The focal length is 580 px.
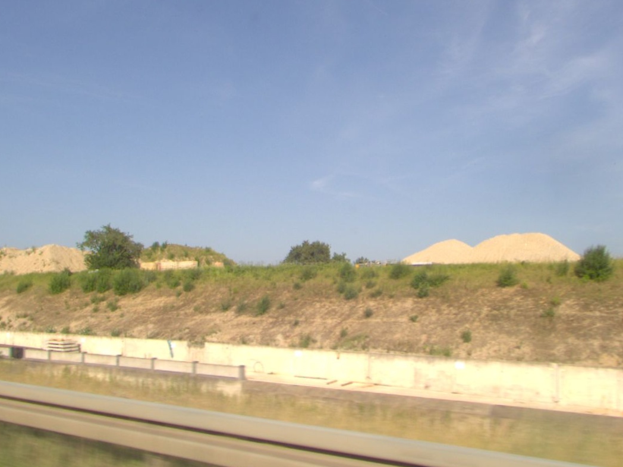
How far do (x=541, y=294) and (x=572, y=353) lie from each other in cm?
836

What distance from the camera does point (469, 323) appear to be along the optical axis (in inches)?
1654

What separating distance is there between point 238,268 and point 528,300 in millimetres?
32163

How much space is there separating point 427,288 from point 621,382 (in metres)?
21.7

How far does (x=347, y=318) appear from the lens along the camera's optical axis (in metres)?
47.3

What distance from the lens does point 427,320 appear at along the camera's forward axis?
43779 mm

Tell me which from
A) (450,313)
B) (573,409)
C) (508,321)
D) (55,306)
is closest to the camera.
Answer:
(573,409)

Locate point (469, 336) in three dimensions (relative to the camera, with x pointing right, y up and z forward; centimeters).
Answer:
(1081, -681, 3964)

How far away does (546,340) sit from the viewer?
37553mm

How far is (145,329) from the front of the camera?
54.6 metres

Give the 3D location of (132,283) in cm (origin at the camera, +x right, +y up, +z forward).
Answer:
(-2009, -546, 6515)

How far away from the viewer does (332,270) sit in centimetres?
5784

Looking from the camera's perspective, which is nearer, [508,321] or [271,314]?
[508,321]

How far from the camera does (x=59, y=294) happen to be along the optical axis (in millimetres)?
71175

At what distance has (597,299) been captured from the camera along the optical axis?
40882mm

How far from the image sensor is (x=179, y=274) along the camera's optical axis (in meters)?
65.6

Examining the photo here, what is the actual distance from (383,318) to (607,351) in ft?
53.3

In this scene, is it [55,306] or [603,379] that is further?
[55,306]

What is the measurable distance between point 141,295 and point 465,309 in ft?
119

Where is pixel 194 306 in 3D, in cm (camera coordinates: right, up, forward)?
(-1165, -695, 5743)

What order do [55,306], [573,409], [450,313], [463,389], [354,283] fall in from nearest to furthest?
[573,409] < [463,389] < [450,313] < [354,283] < [55,306]

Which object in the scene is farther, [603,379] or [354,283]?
[354,283]

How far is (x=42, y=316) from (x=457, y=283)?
45631mm
